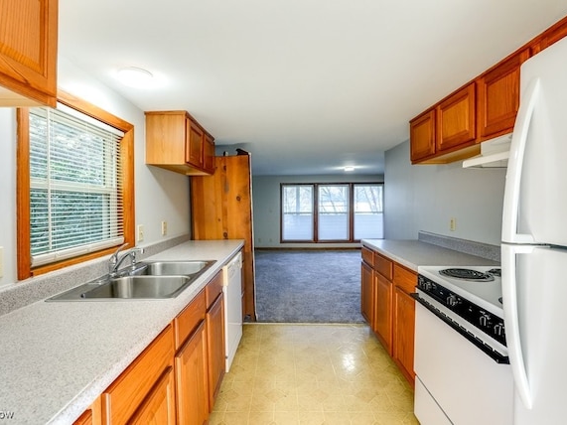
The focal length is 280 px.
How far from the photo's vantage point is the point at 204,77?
168cm

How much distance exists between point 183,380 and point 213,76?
160cm

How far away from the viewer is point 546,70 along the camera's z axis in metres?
0.80

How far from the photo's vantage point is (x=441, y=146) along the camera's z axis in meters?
2.17

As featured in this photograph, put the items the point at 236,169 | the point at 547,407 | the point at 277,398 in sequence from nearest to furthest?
the point at 547,407 < the point at 277,398 < the point at 236,169

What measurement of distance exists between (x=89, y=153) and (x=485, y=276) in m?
2.39

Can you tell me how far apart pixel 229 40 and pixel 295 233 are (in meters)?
6.80

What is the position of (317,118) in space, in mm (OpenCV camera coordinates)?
(298, -838, 2539)

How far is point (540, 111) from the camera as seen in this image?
31.6 inches

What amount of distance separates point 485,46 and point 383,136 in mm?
1857

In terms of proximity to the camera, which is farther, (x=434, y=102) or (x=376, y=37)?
(x=434, y=102)

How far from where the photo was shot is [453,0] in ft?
3.54

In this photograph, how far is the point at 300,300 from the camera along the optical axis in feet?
12.6

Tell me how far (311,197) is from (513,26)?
6653 millimetres

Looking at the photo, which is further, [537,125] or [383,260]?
[383,260]

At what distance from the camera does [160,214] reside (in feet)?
8.09

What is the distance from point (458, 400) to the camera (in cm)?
131

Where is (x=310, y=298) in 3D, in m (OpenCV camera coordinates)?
(0.37, 1.19, 3.92)

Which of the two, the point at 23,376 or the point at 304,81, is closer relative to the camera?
the point at 23,376

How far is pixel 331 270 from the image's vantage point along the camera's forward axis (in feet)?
18.2

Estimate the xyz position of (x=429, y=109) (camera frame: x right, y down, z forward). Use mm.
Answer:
(1165, -823, 2301)

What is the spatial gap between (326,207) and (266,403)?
6.32 metres

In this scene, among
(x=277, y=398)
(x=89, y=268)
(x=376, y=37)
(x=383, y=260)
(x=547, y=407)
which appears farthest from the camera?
(x=383, y=260)
